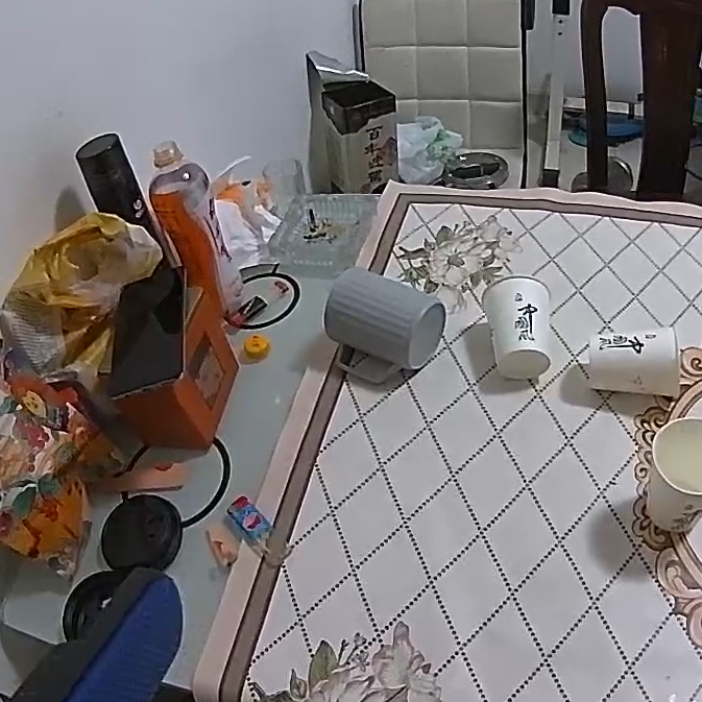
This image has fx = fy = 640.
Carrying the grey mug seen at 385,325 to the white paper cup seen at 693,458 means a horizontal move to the right in the frame.
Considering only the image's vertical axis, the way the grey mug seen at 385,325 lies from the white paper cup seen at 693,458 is up.
